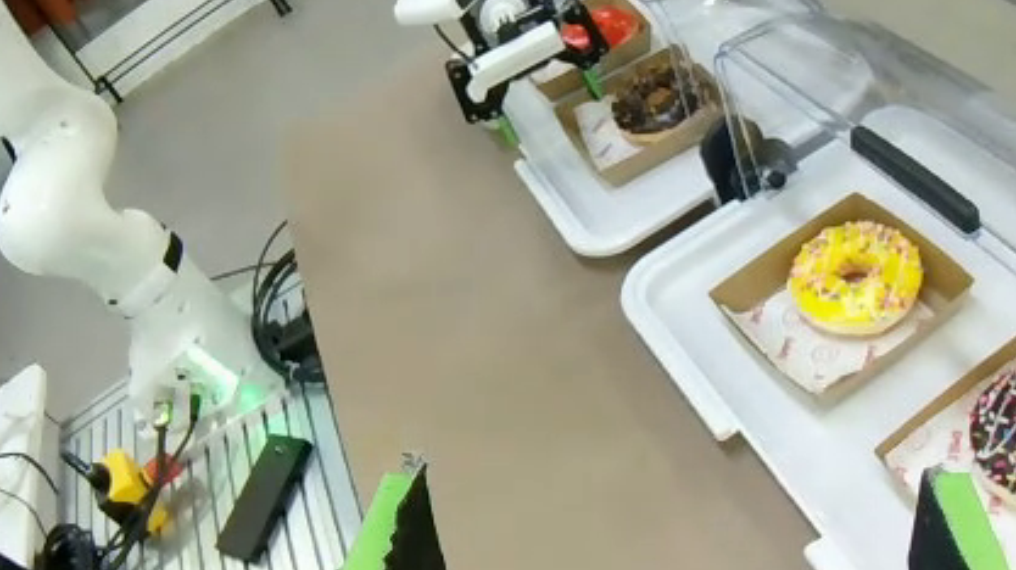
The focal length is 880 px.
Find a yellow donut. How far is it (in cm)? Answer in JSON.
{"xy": [856, 276], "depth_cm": 60.9}
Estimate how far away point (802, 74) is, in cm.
52.5
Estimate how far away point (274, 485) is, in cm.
87.4
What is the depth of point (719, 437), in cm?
56.2
